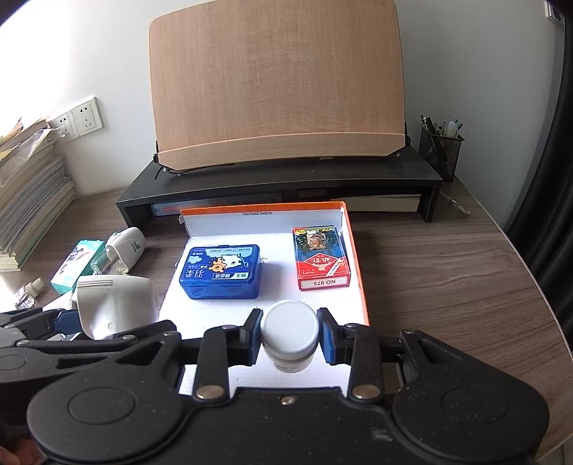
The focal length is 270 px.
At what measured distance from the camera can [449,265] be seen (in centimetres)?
30.8

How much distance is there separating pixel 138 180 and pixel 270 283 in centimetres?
30.0

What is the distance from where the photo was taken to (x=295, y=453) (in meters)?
0.039

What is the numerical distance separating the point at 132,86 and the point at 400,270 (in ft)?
1.978

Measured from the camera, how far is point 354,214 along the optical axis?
39.9cm

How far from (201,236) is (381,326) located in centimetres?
27.8

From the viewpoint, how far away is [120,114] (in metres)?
0.450

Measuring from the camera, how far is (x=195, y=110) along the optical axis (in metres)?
0.348

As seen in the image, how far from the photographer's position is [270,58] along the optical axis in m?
0.309

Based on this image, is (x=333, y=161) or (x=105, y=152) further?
(x=105, y=152)

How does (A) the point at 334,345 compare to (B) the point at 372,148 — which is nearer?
(A) the point at 334,345

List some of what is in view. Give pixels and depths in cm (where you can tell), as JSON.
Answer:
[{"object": "wood-grain desk", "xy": [448, 286], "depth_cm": 28.5}, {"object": "black monitor riser", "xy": [279, 182], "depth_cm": 33.9}, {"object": "wooden reading stand", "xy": [276, 82], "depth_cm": 32.8}, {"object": "mesh pen holder", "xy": [442, 148]}]

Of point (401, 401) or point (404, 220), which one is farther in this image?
point (404, 220)

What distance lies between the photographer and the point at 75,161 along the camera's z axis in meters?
0.510

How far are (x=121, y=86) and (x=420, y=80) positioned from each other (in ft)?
2.033

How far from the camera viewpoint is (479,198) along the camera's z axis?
577 mm

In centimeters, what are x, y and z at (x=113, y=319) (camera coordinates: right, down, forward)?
(-10.7, 4.2, 13.5)

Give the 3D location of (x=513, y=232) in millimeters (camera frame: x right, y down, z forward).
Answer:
(679, -53, 590)
